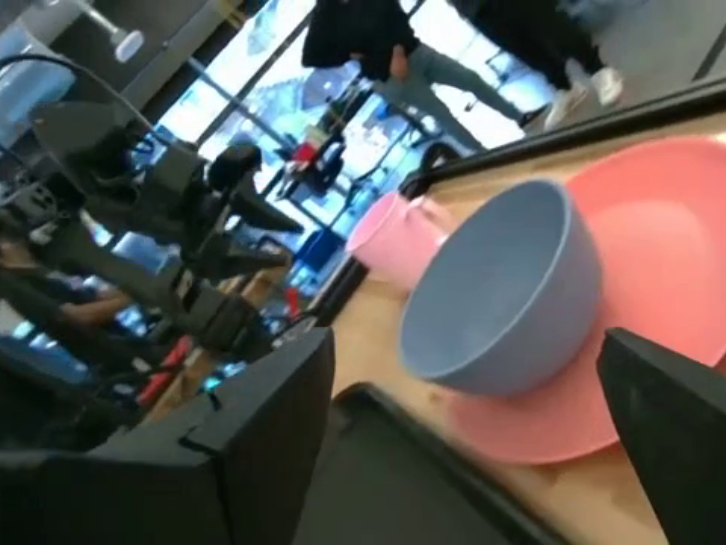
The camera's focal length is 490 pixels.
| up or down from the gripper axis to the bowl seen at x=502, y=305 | Down. |
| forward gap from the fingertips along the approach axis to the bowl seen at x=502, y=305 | 0.253 m. |
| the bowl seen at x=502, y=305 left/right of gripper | Right. |
